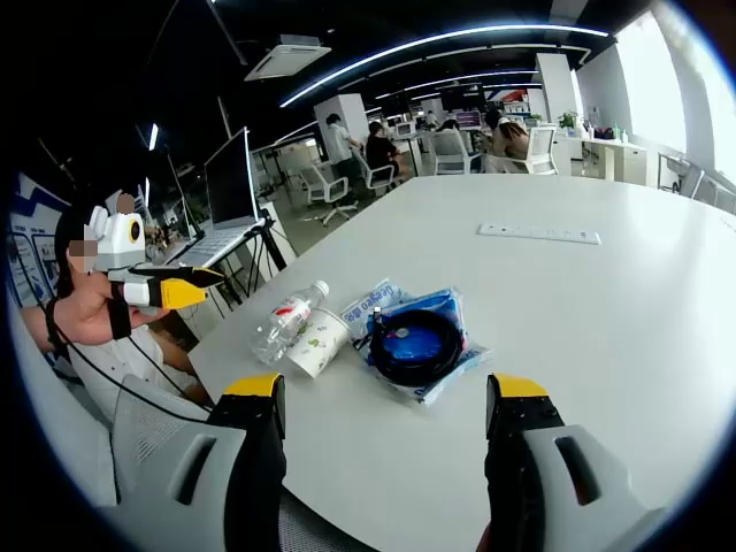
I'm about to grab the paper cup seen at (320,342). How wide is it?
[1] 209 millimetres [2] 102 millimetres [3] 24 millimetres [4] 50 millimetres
[4]
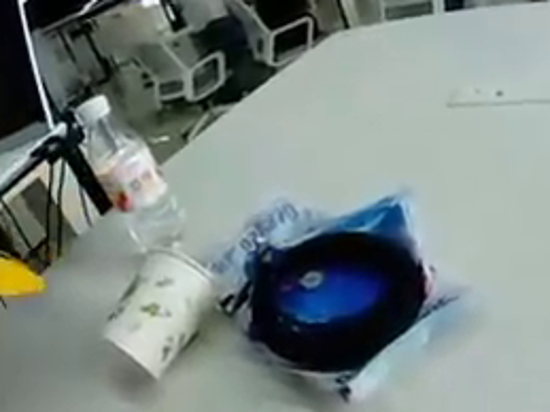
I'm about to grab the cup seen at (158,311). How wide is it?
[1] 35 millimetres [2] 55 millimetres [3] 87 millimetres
[2]
